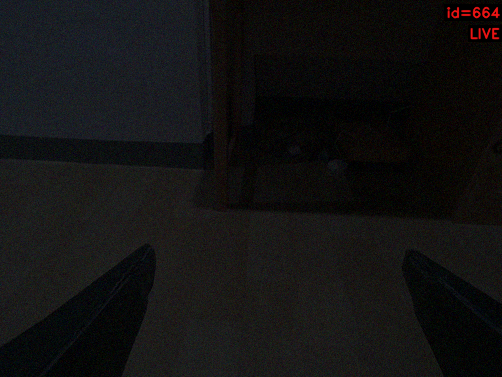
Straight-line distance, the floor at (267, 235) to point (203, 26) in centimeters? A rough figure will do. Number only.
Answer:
74
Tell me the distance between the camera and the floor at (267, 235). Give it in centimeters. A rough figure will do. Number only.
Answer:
92
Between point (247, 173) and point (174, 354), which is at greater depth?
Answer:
point (247, 173)
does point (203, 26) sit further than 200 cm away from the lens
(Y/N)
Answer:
N
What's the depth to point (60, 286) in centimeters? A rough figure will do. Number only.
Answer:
74
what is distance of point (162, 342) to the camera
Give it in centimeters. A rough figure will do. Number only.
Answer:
62
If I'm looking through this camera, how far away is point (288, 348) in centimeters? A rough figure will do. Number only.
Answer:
62
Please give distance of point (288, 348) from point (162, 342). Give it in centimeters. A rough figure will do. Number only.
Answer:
25
